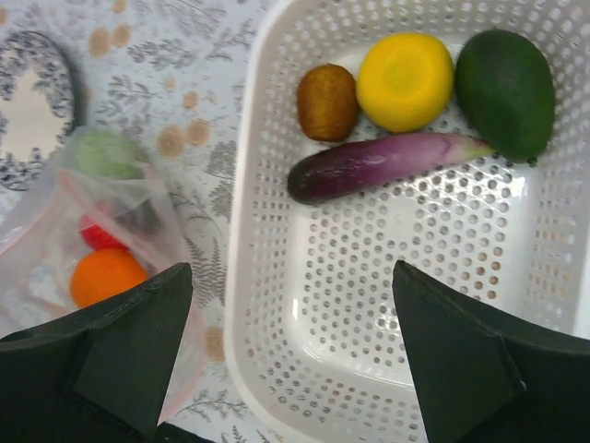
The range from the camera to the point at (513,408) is 2.7 in.
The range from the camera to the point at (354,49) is 12.7 in.
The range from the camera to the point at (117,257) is 14.6 in.
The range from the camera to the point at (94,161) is 14.5 in.
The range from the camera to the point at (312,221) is 13.8 in.
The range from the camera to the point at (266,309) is 13.1 in.
